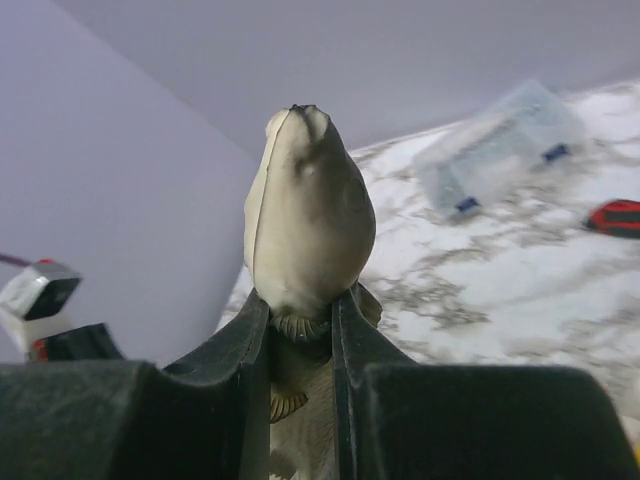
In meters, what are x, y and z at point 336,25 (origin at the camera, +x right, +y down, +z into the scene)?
(0.020, -0.312, 0.561)

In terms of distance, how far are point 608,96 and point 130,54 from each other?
0.808 m

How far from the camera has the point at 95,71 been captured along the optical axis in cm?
72.7

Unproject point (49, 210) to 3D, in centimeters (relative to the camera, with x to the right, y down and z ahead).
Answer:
(-46.8, -5.4, 66.5)

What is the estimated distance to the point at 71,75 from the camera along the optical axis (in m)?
0.699

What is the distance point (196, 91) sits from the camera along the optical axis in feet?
2.640

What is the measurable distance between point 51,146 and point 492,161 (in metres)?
0.719

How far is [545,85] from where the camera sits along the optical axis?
540mm

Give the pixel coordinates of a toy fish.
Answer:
(305,210)

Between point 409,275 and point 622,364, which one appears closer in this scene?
point 622,364

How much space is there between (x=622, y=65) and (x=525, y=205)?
8.19 inches

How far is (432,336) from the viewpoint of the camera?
1.629 ft

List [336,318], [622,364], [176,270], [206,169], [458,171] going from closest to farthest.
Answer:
[336,318] < [622,364] < [458,171] < [176,270] < [206,169]

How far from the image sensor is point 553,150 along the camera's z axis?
469mm

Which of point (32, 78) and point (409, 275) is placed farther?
point (32, 78)

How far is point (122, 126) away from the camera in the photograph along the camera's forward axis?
75.7 centimetres

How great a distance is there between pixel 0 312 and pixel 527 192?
1.875ft

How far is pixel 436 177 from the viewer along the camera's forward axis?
57.7 centimetres
